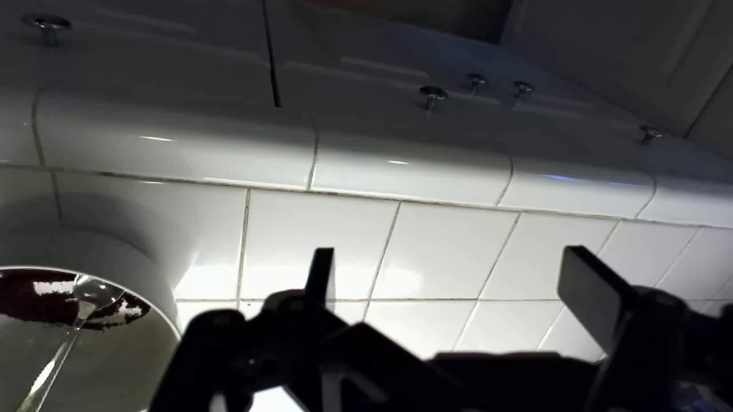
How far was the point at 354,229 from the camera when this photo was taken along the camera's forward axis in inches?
13.15

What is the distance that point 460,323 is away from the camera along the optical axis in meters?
0.426

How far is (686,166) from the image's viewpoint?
0.465 meters

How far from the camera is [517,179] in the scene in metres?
0.344

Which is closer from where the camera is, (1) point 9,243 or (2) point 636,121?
(1) point 9,243

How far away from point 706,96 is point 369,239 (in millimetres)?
599

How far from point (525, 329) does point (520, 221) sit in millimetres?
153

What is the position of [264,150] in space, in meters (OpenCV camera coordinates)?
(-0.069, -0.039, 0.280)

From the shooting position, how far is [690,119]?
63.9cm

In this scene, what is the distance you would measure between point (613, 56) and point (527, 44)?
0.910 feet

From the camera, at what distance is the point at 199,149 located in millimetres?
270

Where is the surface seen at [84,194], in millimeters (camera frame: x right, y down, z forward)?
(-184, -9, 272)

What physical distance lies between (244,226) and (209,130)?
0.075 meters

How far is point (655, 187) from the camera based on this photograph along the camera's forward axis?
39.0 centimetres

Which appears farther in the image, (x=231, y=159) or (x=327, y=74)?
(x=327, y=74)

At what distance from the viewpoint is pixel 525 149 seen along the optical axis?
0.372 metres

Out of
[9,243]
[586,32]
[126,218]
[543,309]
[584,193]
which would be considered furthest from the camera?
[586,32]

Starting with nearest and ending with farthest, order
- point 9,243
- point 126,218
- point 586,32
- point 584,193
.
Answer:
point 9,243
point 126,218
point 584,193
point 586,32

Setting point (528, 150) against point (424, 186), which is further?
point (528, 150)

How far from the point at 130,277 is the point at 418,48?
0.641m

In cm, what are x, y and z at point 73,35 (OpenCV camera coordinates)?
(-25.5, -15.0, 36.3)

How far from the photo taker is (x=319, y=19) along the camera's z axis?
0.780 m
